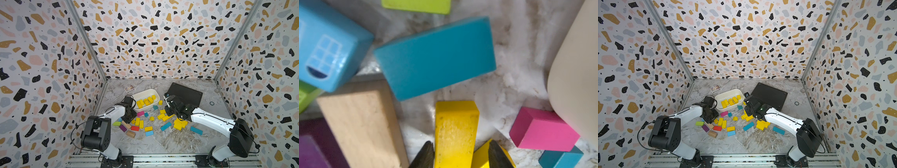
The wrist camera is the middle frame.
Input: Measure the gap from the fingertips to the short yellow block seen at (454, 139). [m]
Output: 0.013 meters
